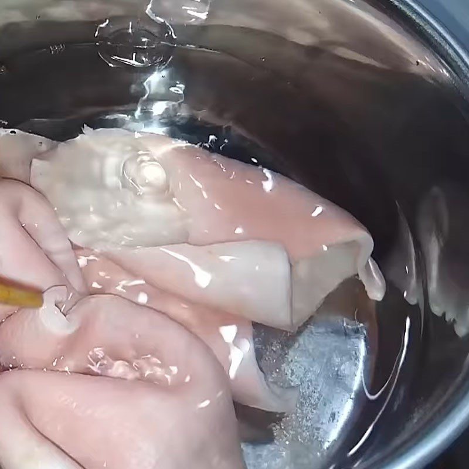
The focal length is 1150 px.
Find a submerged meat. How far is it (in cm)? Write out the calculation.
Position in the image: (204, 211)
Endpoints: (34, 161), (377, 267)
Size in pixels = √((377 − 34)² + (267 − 161)²) = 359 px
Actual size ≈ 11.7 cm
Distance from the camera = focal length × actual size ÷ size in pixels = 1150 × 11.7 ÷ 359 = 37.5 cm
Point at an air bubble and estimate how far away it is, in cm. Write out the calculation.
Position in the image: (135, 43)
Endpoints: (97, 41), (173, 44)
Size in pixels = √((173 − 97)² + (44 − 41)²) = 76 px
Actual size ≈ 2.8 cm
Distance from the camera = focal length × actual size ÷ size in pixels = 1150 × 2.8 ÷ 76 = 42.4 cm
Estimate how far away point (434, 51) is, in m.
0.35
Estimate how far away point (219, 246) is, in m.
0.36
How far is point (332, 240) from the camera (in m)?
0.36
